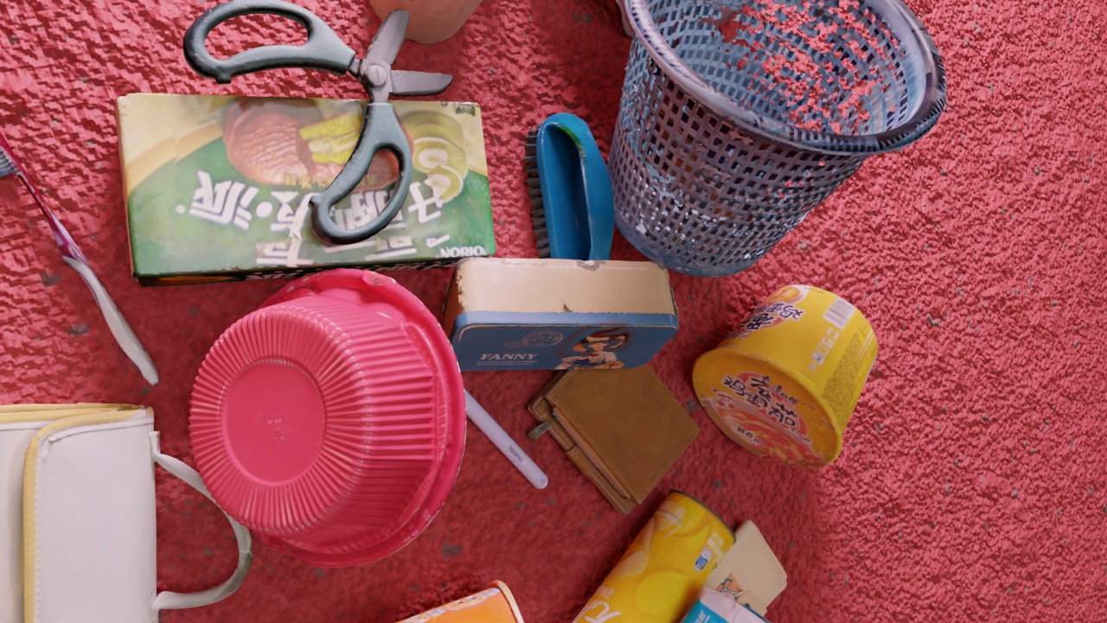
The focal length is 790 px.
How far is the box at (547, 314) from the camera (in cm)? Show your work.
Edges: (444, 314), (678, 314)
True size: about 17.6 cm
Size in pixels = 678 - 444 = 234 px
Depth = focal length * true size / size in pixels = 790 * 17.6 / 234 = 59.4 cm
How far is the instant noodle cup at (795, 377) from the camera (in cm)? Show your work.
Edges: (816, 287), (753, 453)
True size: about 15.5 cm
Size in pixels = sqrt((816 - 753)^2 + (453 - 287)^2) = 178 px
Depth = focal length * true size / size in pixels = 790 * 15.5 / 178 = 68.8 cm
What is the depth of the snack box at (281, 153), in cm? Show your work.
Edges: (124, 191), (487, 169)
True size: about 25.2 cm
Size in pixels = sqrt((487 - 124)^2 + (191 - 169)^2) = 364 px
Depth = focal length * true size / size in pixels = 790 * 25.2 / 364 = 54.7 cm
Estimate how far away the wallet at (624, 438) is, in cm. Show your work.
Edges: (554, 374), (669, 469)
True size: about 12.4 cm
Size in pixels = sqrt((669 - 554)^2 + (469 - 374)^2) = 149 px
Depth = focal length * true size / size in pixels = 790 * 12.4 / 149 = 65.7 cm
